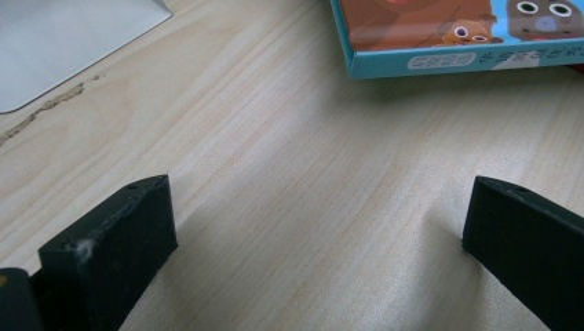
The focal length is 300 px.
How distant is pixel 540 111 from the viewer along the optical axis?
0.121 m

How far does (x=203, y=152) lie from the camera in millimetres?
111

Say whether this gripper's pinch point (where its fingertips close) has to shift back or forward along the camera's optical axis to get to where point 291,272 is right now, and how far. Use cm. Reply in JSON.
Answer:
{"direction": "back", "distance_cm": 2.1}

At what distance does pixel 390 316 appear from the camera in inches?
3.43

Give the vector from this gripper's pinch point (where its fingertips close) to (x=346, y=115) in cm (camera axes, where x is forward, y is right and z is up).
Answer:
(0.6, 1.2, 2.8)

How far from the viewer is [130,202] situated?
67mm

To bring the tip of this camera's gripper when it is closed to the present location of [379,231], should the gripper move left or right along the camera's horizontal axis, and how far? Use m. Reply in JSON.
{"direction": "right", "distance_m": 0.019}

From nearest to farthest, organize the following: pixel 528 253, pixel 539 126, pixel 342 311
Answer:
pixel 528 253
pixel 342 311
pixel 539 126

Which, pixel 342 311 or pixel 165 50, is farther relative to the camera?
pixel 165 50

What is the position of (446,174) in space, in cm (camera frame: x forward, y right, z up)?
(10.8, 5.6, -0.3)

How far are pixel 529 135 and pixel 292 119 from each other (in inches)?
3.64

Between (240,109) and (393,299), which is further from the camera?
(240,109)

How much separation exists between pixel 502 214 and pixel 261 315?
7.0 cm

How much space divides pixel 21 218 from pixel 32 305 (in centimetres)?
7.5

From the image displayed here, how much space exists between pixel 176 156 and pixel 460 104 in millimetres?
115

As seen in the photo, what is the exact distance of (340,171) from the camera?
10.8cm

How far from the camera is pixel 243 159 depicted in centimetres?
11.0

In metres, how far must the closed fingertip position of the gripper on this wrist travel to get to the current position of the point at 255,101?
0.042

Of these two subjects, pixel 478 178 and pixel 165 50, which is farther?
pixel 165 50

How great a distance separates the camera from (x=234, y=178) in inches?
4.19

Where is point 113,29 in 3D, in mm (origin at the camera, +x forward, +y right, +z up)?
(139, -84, 64)

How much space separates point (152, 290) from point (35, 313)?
1.86 inches

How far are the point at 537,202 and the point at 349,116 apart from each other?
0.067m

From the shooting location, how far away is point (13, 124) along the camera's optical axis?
11.6 cm

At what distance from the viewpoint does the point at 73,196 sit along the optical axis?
0.338ft

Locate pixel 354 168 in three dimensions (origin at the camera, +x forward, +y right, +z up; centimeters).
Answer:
(10.9, 2.3, -0.1)

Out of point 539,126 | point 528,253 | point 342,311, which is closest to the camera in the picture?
point 528,253
